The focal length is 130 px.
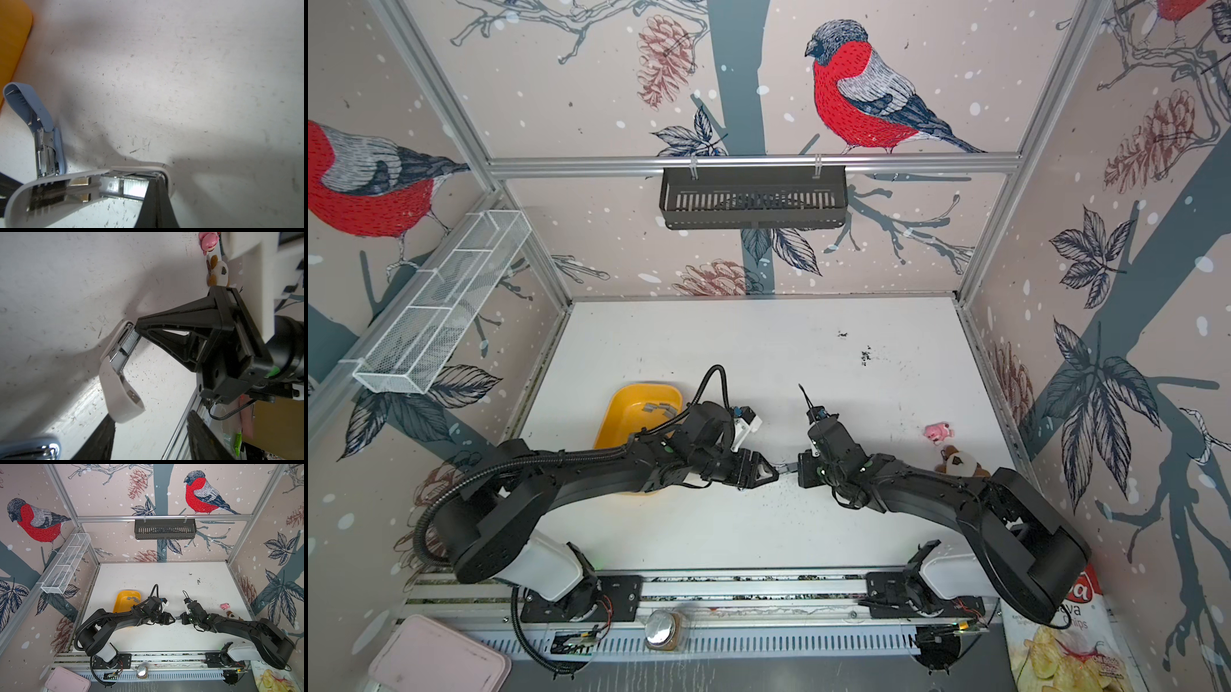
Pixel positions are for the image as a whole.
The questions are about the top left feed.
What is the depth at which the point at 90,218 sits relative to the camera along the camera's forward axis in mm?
134

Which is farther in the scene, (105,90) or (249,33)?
(105,90)

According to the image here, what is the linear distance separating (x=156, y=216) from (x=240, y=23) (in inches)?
5.79

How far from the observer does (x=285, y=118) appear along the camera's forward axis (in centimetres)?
8.7

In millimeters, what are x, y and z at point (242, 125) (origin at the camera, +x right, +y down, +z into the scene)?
(70, 8, 96)

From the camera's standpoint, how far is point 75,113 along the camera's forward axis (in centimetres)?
15.9

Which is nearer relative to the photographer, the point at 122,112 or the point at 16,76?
the point at 122,112

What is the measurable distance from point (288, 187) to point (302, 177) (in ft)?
0.034

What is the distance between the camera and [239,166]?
9.4 cm

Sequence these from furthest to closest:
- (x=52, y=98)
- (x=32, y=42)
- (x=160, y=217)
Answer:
(x=32, y=42) > (x=52, y=98) > (x=160, y=217)

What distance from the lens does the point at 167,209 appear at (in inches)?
2.60

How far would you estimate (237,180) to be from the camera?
0.307 ft

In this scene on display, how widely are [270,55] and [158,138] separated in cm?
11.0

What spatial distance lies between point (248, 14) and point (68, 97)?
206mm

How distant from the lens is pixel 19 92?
0.153 metres

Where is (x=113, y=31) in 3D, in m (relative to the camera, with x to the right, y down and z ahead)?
(-0.046, -0.092, 0.154)

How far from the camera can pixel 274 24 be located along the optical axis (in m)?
0.097
